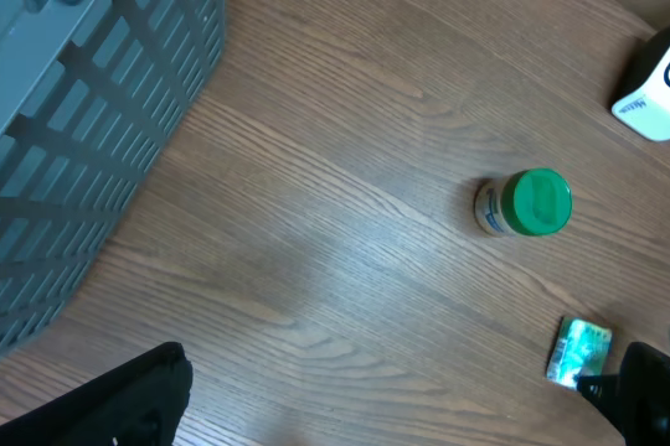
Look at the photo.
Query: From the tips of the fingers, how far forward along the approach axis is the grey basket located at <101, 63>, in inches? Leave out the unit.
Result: 5.3
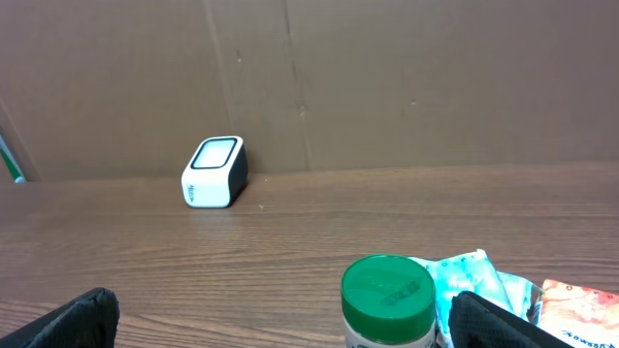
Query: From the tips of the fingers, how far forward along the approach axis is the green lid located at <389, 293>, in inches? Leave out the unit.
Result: 4.2
